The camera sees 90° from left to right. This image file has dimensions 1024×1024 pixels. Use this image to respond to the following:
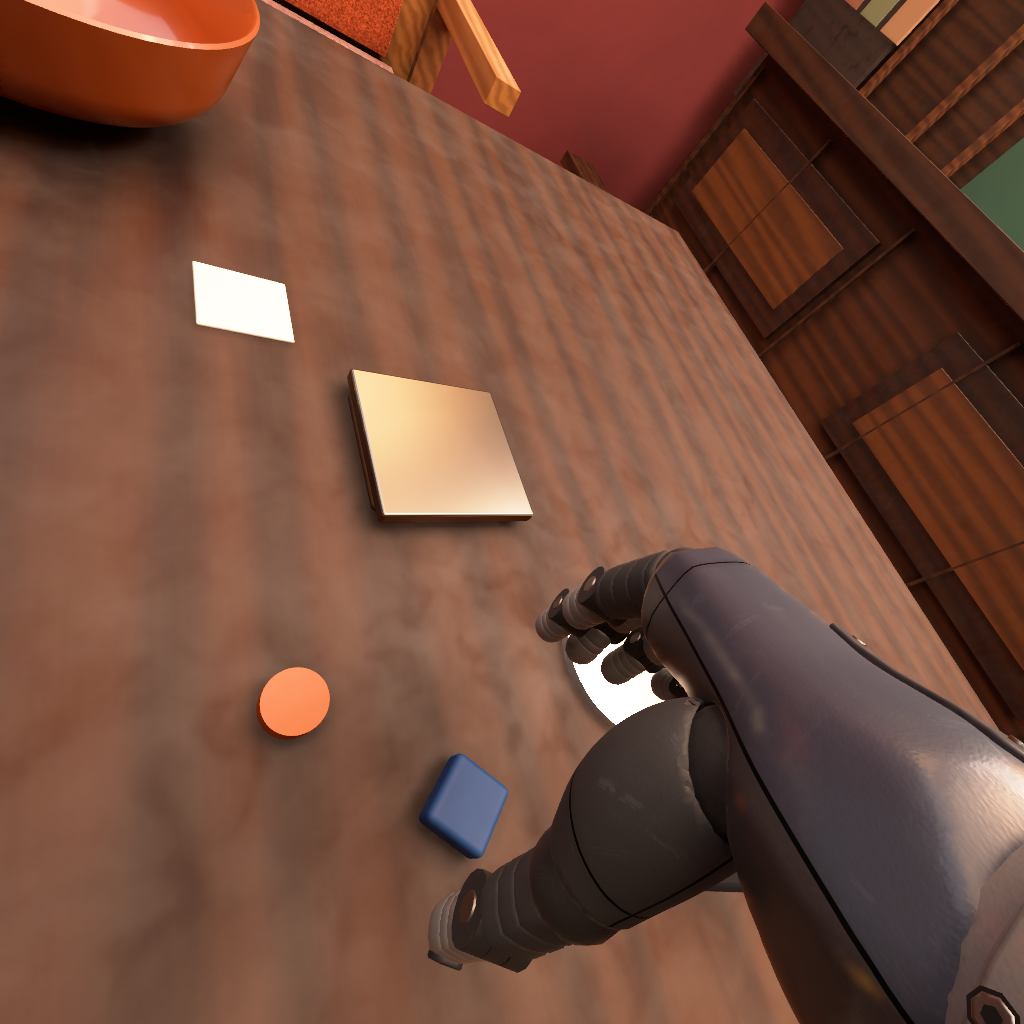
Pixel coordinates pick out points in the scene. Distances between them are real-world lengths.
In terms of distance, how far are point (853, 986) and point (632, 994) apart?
0.759ft

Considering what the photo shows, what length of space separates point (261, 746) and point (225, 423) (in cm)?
15.4

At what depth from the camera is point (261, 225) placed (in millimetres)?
340

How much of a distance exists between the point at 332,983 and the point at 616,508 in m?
0.309

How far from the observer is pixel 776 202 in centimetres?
168.2

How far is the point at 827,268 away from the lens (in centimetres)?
156.4

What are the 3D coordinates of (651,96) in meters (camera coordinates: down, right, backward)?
(-2.108, 0.708, -2.583)

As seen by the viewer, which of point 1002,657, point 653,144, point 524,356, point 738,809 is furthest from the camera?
point 653,144

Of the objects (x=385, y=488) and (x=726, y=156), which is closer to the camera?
(x=385, y=488)

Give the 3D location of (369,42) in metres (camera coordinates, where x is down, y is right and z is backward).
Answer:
(-1.088, -0.330, -1.179)

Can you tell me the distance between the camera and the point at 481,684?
258mm

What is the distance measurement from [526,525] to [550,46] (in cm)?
284.5

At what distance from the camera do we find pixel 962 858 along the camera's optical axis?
5.4cm

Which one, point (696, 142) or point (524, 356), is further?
point (696, 142)

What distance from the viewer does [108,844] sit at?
0.527ft

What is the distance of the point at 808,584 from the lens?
1.644ft

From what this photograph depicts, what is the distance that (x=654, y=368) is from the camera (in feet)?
1.843

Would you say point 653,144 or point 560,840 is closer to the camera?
point 560,840

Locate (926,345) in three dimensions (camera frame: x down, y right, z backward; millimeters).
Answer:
(-453, 1129, -1386)

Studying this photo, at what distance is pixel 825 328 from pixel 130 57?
180.9 centimetres

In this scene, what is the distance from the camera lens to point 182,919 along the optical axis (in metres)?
0.161

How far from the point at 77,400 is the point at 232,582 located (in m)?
0.105

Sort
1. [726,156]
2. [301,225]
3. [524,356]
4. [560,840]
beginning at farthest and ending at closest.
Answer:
[726,156] > [524,356] > [301,225] > [560,840]
